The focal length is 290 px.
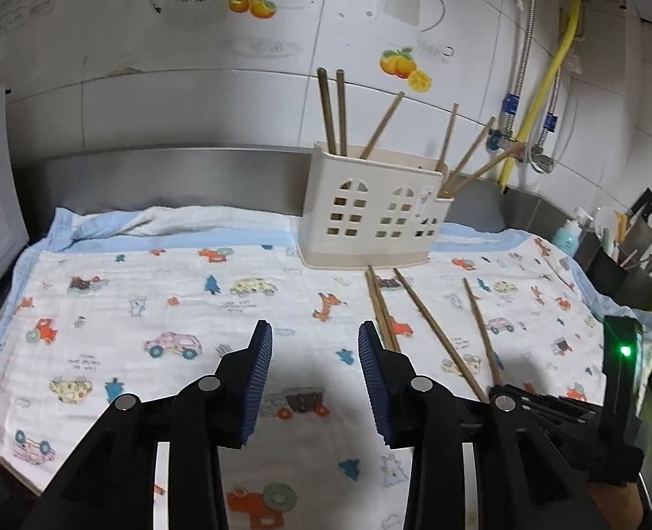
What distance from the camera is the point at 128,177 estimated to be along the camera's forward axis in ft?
1.016

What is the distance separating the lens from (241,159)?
35.2 centimetres

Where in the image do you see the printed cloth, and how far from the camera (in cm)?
(134, 308), 24.0 cm

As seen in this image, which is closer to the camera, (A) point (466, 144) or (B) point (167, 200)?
(B) point (167, 200)

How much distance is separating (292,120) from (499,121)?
413 mm

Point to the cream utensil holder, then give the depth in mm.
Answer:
[375, 215], 327 mm

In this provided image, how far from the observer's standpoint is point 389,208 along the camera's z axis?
32.4cm

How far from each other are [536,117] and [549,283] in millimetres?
357

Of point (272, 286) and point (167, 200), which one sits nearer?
point (272, 286)

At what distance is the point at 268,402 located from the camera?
203mm

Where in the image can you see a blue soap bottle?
[566, 236]

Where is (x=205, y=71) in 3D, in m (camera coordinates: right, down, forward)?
(-0.155, -0.250, 0.287)

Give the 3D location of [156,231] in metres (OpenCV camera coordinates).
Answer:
(-0.226, -0.044, 0.335)

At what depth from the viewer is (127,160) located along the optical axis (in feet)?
0.973

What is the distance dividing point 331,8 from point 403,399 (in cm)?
43.3

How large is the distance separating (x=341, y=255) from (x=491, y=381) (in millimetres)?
230

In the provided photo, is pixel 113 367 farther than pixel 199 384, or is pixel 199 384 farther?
pixel 113 367

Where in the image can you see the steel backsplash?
(162, 173)

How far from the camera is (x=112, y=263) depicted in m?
0.280

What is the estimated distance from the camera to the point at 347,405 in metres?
0.214

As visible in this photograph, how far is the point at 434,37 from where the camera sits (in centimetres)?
32.6
